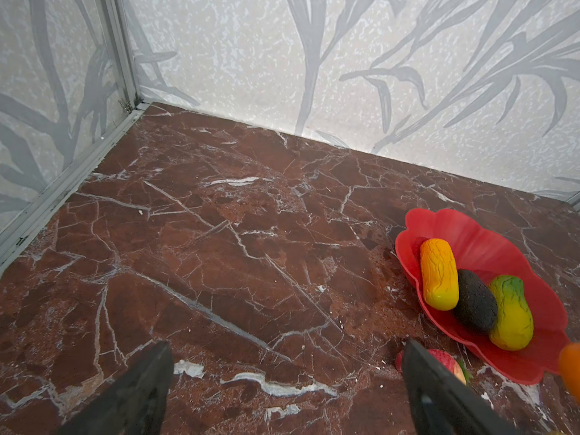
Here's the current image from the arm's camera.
Turn this picture through a full turn: is the green-yellow fruit at column 511, row 332 then on the right or left of it?

right

If the gripper must move toward the yellow-orange curved fruit at column 439, row 269, should it shift right or left in the camera image?

right

With pixel x increasing to the right, is the yellow-orange curved fruit at column 439, row 269's x-coordinate minus the image centre's x positive or negative?

positive

Could the gripper sweep through the whole right half of the photo and hit the green-yellow fruit at column 511, row 332?

yes

